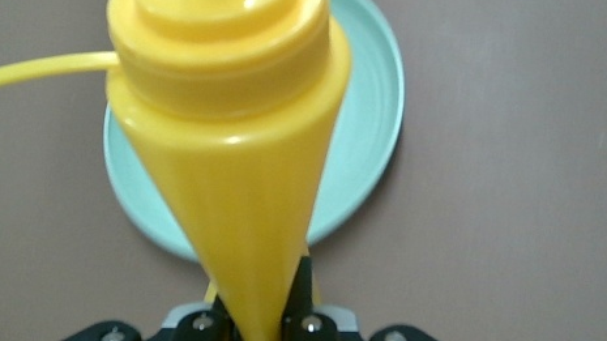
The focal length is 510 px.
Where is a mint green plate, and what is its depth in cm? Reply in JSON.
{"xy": [364, 136], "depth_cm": 31.0}
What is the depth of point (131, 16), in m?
0.080
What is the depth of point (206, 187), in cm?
8.6
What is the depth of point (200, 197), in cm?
8.8
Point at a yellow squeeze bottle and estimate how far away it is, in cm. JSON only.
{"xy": [226, 88], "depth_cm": 7.7}
